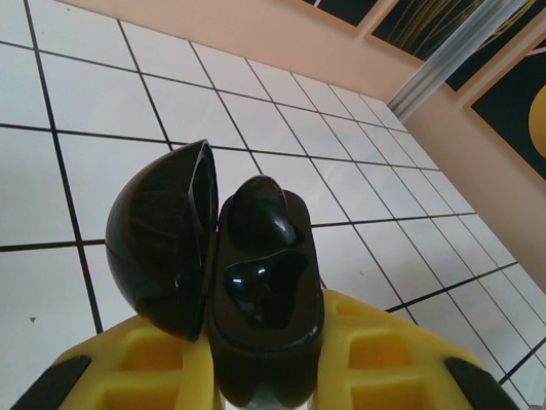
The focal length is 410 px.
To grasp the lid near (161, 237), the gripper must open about 1.9 cm.
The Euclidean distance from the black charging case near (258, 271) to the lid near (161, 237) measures 2.0 cm.
